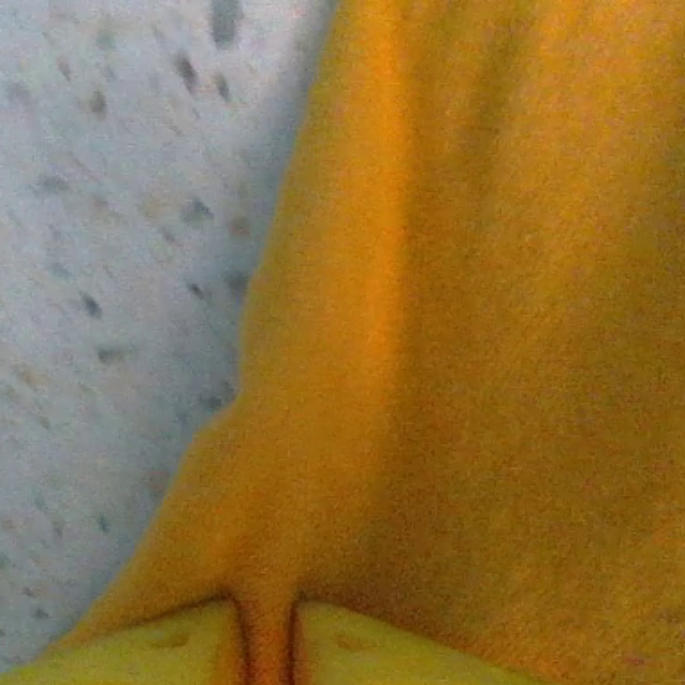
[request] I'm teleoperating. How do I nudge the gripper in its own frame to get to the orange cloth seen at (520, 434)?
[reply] 3.2 centimetres to the right, then 2.8 centimetres up, then 0.8 centimetres forward
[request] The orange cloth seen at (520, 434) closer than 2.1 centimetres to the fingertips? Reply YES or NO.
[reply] NO
